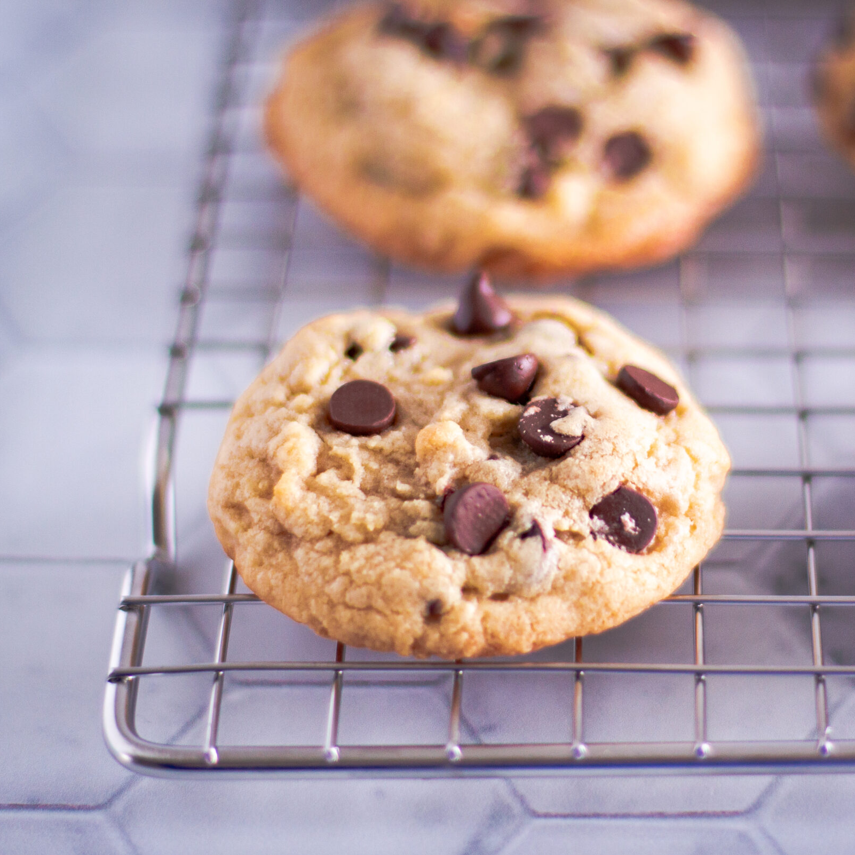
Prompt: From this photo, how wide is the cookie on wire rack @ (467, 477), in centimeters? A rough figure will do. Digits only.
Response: 8

